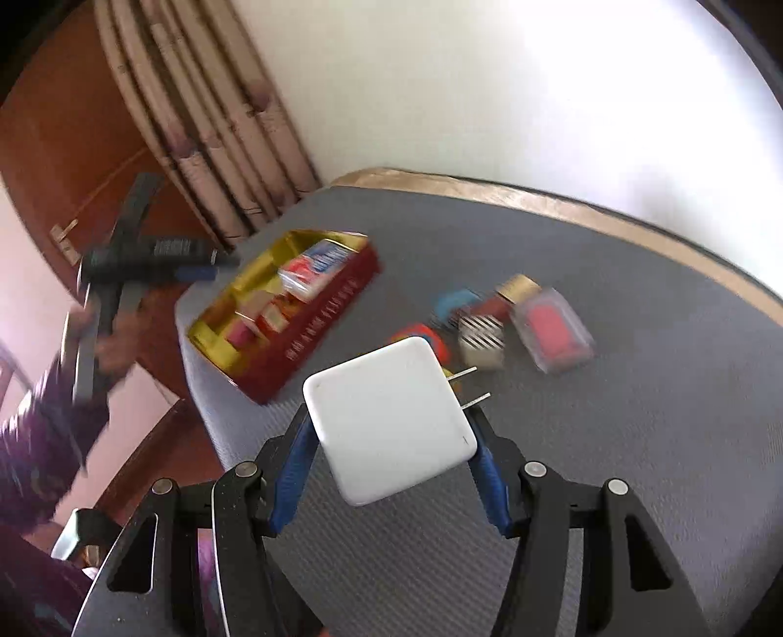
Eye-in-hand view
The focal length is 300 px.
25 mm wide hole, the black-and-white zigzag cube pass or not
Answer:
No
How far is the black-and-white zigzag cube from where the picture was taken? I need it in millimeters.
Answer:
Around 231 mm
